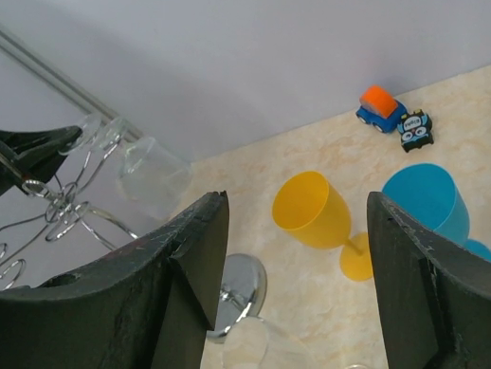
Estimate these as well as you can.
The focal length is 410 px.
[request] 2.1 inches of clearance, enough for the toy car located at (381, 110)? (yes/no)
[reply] No
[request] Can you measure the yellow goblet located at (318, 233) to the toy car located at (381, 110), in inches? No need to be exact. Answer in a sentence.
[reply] The straight-line distance between the yellow goblet located at (318, 233) and the toy car located at (381, 110) is 11 inches.
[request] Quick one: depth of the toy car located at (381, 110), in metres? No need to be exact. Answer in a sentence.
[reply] The camera is separated from the toy car located at (381, 110) by 0.69 metres.
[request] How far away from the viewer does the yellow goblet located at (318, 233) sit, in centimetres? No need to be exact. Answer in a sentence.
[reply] Relative to the camera, the yellow goblet located at (318, 233) sits at a depth of 49 centimetres.
